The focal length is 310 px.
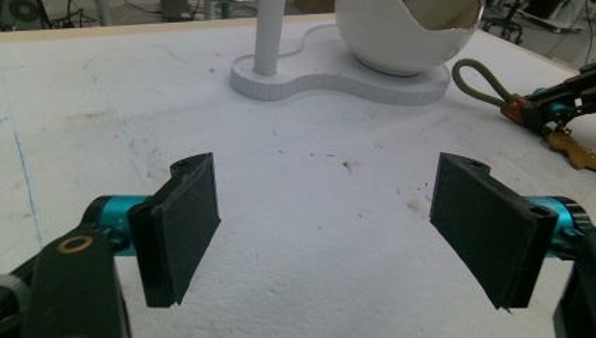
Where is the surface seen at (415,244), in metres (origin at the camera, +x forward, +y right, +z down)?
(0.176, 0.068, 0.043)

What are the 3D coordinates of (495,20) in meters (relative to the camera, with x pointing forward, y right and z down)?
(2.991, 1.951, -1.469)

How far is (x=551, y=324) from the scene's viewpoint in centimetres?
15.2

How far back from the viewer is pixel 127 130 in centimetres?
20.4

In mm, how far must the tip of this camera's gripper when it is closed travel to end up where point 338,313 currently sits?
65

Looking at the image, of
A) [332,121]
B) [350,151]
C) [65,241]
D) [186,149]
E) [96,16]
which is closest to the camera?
[65,241]

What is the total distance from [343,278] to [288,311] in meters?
0.033

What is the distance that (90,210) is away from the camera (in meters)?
0.077

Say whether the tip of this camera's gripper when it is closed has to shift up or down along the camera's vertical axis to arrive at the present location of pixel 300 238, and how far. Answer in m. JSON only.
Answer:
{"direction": "down", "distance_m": 0.030}

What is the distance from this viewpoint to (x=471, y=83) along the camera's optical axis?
37.0 centimetres

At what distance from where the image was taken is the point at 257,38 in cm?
24.7

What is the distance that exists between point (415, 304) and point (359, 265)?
1.26 inches

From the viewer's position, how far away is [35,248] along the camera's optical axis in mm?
137

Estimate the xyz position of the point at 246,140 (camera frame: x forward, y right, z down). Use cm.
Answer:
(21.8, -3.7, -2.1)

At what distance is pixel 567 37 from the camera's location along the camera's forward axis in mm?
3236

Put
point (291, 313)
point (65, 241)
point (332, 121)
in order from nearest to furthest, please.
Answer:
1. point (65, 241)
2. point (291, 313)
3. point (332, 121)

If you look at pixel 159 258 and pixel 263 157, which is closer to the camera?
pixel 159 258

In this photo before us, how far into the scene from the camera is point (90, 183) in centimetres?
16.8

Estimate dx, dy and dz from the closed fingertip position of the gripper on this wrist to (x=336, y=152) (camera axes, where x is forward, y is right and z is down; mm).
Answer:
(111, 19, -19)

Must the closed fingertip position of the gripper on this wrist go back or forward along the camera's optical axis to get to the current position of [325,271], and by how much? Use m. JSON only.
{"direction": "forward", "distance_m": 0.040}

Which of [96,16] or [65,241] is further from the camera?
[96,16]

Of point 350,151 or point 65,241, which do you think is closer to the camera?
point 65,241

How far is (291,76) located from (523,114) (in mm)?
230

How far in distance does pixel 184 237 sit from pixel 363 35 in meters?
0.257

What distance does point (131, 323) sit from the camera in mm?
122

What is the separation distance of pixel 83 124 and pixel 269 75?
0.142 meters

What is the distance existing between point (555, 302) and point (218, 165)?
0.206 metres
